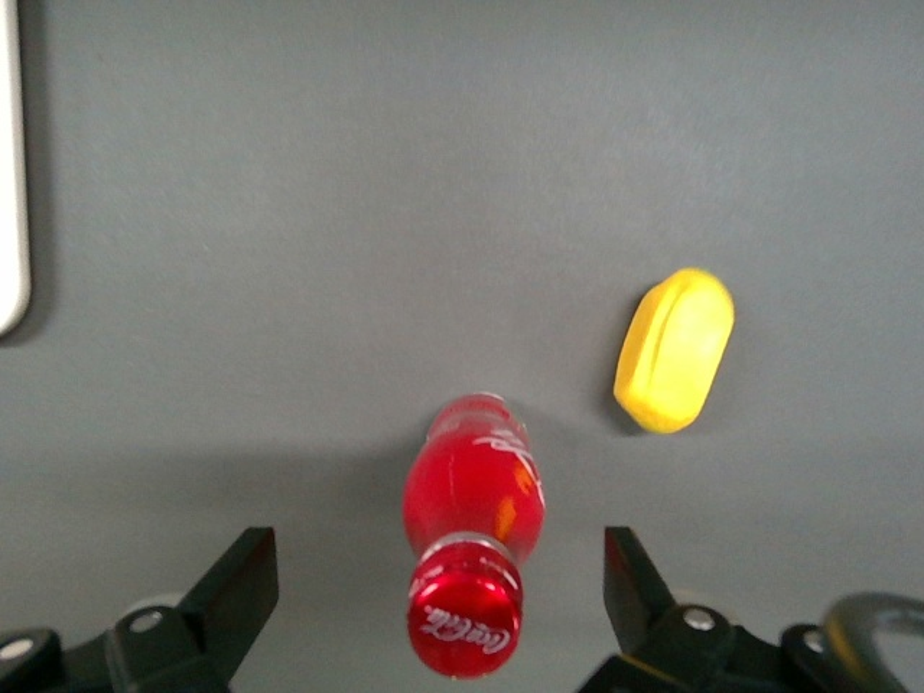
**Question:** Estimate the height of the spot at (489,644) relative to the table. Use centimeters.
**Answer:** 18.3

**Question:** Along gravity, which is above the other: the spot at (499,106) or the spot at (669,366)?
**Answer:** spot at (669,366)

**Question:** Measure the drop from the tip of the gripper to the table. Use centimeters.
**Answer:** 15.7

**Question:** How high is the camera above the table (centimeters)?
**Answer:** 30.7

